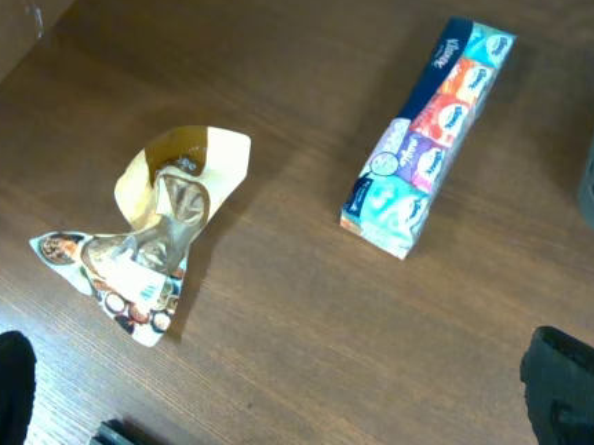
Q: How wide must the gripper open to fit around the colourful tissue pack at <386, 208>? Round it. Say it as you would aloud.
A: Six centimetres
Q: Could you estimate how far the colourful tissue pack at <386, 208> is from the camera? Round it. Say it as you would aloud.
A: Forty centimetres
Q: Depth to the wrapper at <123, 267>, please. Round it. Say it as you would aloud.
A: Forty-one centimetres
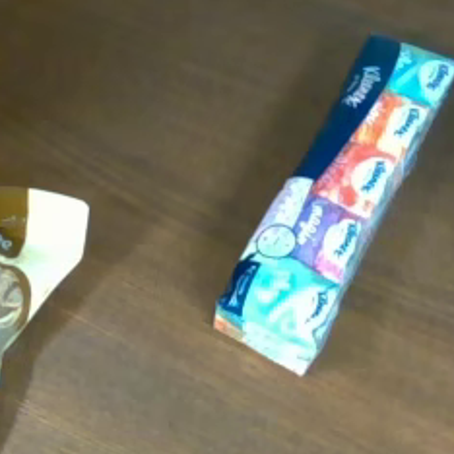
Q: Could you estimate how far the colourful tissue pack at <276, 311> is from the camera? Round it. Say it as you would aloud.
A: Forty centimetres
